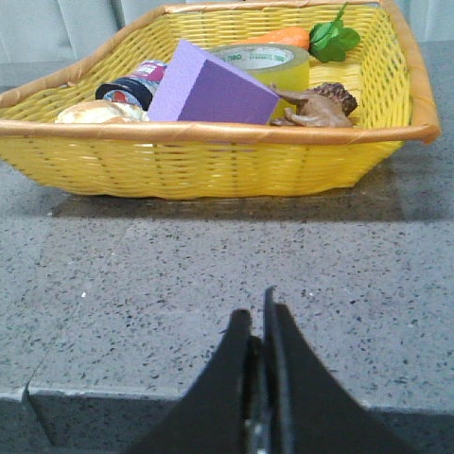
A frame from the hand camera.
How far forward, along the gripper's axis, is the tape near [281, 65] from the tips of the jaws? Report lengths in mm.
315
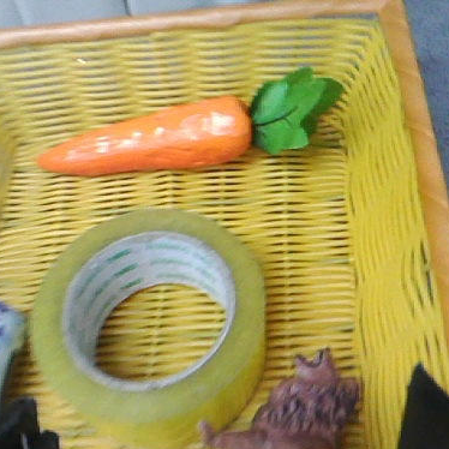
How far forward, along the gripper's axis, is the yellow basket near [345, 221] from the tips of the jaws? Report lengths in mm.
235
